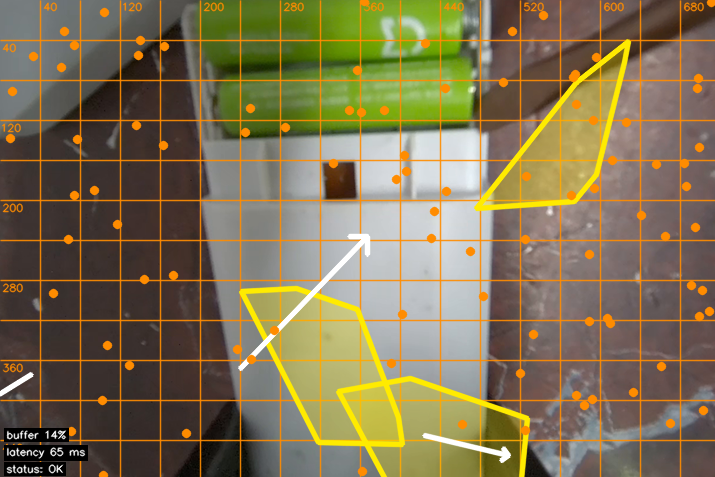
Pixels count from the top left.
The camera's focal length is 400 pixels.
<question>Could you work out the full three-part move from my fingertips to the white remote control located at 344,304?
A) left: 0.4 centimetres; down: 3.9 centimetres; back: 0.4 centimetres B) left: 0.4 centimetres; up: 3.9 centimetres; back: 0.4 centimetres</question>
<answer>B</answer>
